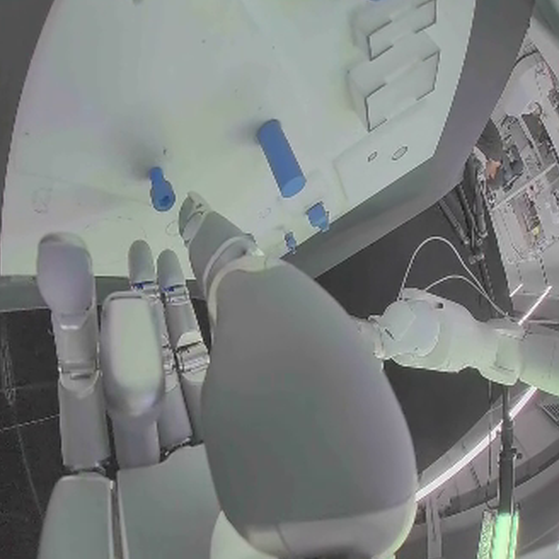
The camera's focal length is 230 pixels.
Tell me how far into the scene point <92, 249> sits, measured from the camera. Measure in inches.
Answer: 6.0 in.
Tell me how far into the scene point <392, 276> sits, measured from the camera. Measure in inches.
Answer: 29.8 in.
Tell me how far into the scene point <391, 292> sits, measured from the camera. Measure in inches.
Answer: 29.9 in.
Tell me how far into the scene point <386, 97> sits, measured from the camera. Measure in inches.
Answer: 5.6 in.
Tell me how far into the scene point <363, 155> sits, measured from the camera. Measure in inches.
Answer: 9.1 in.
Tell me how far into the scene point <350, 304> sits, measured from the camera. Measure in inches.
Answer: 31.3 in.
